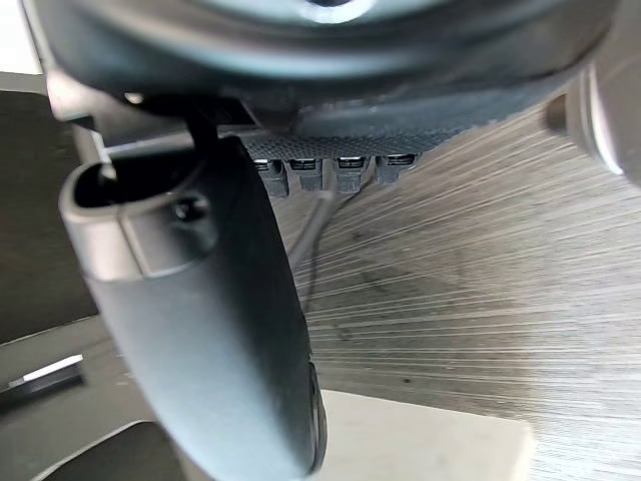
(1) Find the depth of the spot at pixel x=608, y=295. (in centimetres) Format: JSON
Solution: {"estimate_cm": 54.0}
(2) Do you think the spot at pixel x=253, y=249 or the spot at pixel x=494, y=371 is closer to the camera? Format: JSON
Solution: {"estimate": "spot at pixel x=253, y=249"}
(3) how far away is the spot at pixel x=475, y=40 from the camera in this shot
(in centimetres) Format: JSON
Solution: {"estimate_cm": 4.9}
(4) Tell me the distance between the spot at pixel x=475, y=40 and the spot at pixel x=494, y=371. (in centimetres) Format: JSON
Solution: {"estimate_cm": 82.6}
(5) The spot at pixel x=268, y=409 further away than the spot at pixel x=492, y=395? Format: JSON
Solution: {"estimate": false}
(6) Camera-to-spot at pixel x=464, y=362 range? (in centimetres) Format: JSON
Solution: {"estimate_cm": 75.5}
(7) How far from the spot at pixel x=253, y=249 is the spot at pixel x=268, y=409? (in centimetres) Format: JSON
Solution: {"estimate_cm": 3.9}
